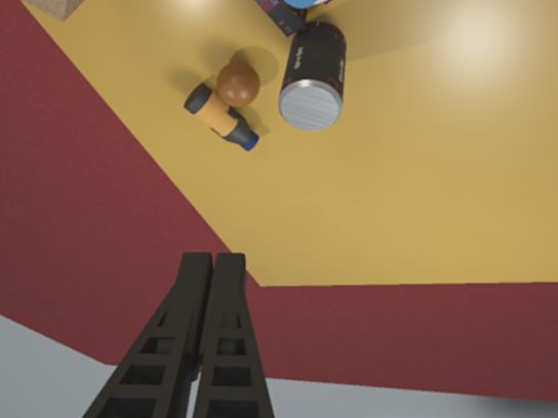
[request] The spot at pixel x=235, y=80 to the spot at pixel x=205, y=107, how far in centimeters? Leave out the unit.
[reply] 7.2
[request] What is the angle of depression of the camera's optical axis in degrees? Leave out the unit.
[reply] 35
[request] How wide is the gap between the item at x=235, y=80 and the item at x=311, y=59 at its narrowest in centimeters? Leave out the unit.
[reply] 4.7
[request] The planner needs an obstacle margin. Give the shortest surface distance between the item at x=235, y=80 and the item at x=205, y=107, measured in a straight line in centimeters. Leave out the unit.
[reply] 1.9
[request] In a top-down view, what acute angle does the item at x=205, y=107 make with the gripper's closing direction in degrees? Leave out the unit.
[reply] 45
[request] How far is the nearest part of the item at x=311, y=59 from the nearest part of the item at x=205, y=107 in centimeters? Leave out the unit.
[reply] 11.7
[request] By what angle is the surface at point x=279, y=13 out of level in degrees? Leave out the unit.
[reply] 0
